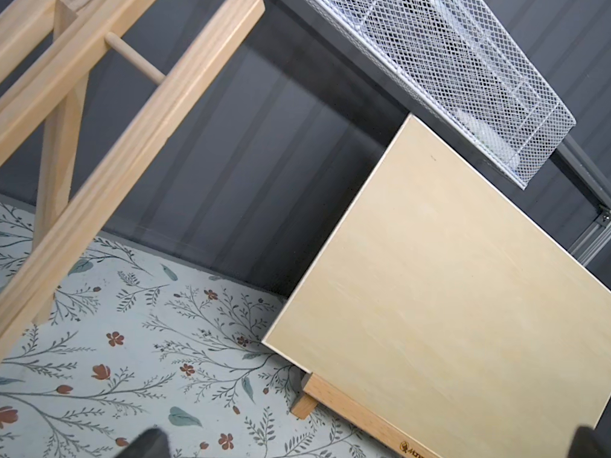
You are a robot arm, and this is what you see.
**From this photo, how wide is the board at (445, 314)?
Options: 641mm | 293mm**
293mm

